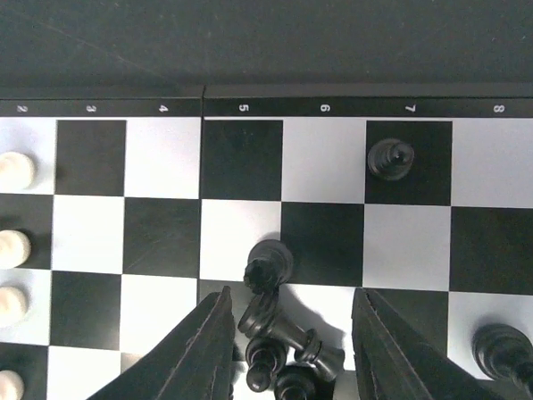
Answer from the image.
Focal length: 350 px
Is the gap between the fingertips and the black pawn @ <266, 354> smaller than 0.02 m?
Nope.
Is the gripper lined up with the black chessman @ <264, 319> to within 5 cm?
Yep.
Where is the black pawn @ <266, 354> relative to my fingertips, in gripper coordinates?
Left: 0.3 in, down: 1.5 in, forward: 0.6 in.
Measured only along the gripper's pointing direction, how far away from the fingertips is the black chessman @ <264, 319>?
Approximately 0.7 in.
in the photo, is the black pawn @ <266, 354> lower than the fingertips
Yep.
